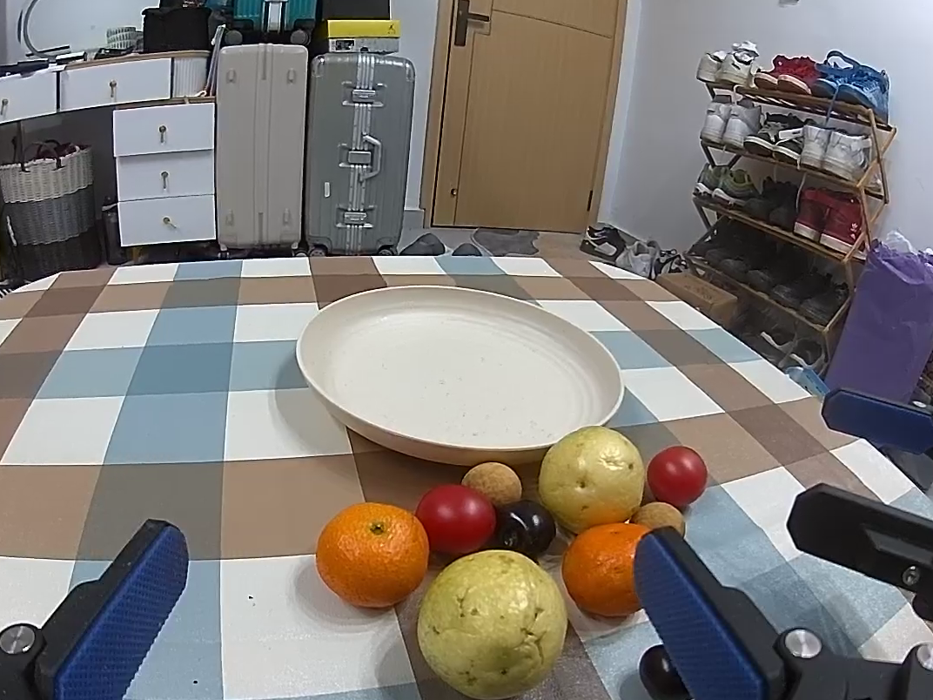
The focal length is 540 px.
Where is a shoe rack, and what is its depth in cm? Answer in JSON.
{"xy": [707, 204], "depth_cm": 158.4}
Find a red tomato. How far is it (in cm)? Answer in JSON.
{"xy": [455, 514], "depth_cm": 20.6}
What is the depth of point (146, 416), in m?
0.278
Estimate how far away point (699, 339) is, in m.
0.444
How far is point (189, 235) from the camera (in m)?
1.679
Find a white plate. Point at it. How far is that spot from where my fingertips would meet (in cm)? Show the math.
Where the fingertips would meet: pixel (407, 509), depth ≈ 13.1 cm
White plate: pixel (459, 377), depth ≈ 33.8 cm
Forward = object depth - fingertip depth = 33.8 - 13.1 = 20.7 cm
Right of the fingertips ≈ 3.3 cm
Down from the fingertips ≈ -3.0 cm
Total distance = sqrt(forward^2 + right^2 + down^2) = sqrt(20.7^2 + 3.3^2 + (-3.0)^2) = 21.2 cm
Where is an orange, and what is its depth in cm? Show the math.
Location: (372, 549)
Edge pixels: (316, 555), (428, 555)
Apparent span = 428 - 316 = 112 px
Real span ≈ 4.0 cm
Distance from the camera = focal length * real span / apparent span = 540 * 4.0 / 112 = 19.3 cm
